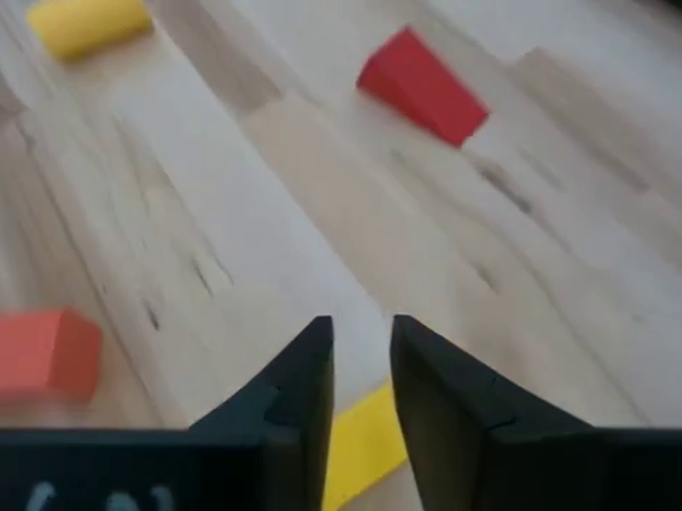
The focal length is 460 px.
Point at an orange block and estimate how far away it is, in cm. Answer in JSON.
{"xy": [16, 356], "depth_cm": 16.6}
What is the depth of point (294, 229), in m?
0.210
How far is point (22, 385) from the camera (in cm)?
16.2
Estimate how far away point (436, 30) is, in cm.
25.3
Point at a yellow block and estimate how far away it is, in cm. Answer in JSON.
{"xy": [78, 26], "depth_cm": 25.6}
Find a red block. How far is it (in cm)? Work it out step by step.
Pixel: (407, 78)
Endpoints: (378, 51), (464, 141)
Size in pixels = √((464 − 378)² + (141 − 51)²) = 124 px
Physical size ≈ 5.9 cm
Depth = focal length × physical size ÷ size in pixels = 460 × 5.9 ÷ 124 = 21.9 cm
